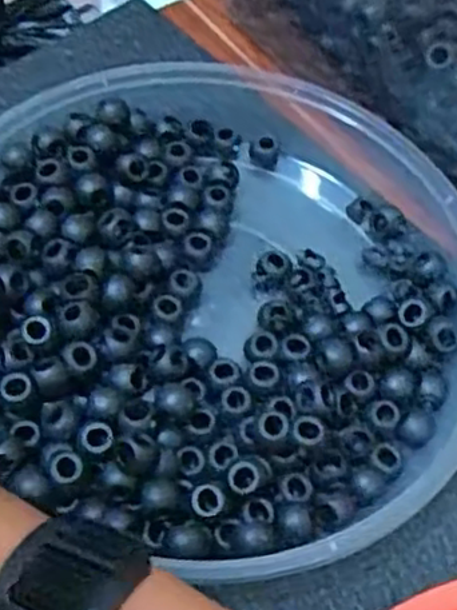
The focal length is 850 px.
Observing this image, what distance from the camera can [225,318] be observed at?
36.7cm

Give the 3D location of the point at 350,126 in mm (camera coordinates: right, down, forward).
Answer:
(57, -84, 401)

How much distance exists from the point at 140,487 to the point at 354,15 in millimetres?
228

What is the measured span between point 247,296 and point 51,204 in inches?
3.68

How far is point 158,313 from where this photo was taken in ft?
1.17

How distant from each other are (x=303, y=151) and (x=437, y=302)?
0.350ft

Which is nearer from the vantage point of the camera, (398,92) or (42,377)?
(42,377)

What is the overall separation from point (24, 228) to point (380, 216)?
0.523ft

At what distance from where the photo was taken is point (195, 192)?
0.39 m

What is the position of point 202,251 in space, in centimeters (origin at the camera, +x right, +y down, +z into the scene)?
(-1.2, -2.4, 37.9)

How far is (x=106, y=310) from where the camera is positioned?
0.34m

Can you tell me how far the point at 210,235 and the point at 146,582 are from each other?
190 mm

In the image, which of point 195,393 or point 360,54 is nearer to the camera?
point 195,393

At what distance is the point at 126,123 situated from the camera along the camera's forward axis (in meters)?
0.40

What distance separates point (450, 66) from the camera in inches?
14.22

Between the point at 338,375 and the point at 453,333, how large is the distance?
5.1 centimetres

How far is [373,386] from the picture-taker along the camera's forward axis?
34.8cm

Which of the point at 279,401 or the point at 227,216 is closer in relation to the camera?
the point at 279,401

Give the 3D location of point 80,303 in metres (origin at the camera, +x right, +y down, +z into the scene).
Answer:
(-0.059, -0.001, 0.339)

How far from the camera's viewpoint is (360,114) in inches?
15.61

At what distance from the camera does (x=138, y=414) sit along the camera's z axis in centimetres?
31.3
